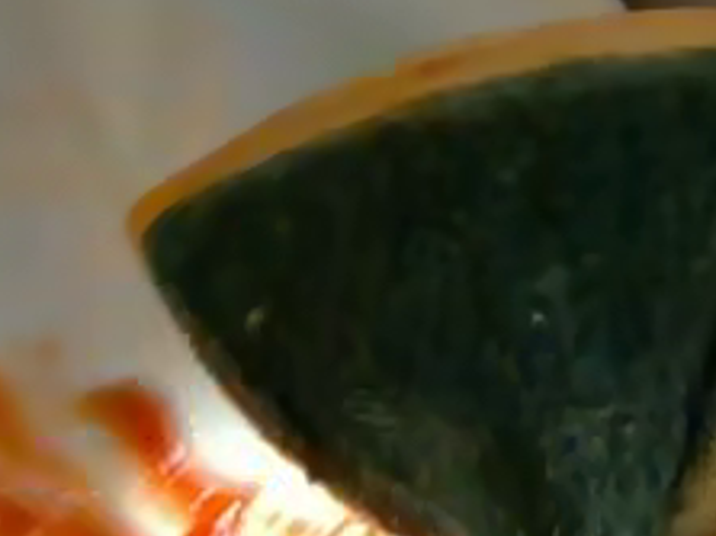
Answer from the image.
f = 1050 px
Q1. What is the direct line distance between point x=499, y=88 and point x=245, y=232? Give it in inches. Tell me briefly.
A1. It's about 1 in.

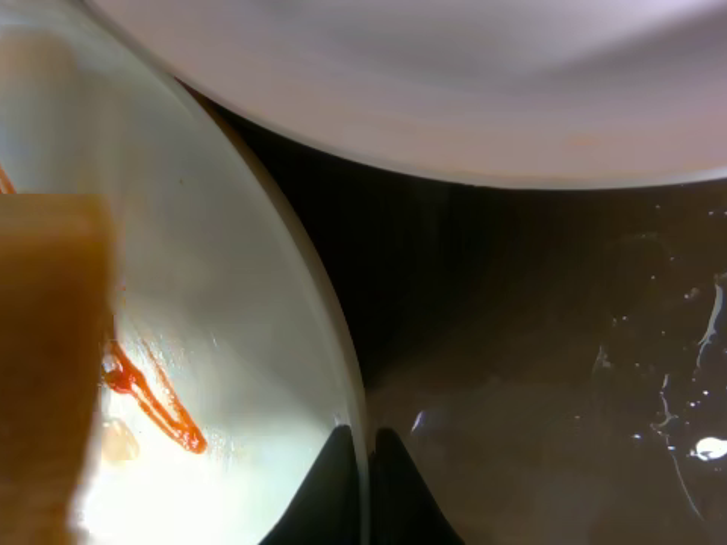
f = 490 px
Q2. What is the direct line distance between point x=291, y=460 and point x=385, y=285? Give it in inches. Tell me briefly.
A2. It's about 2 in.

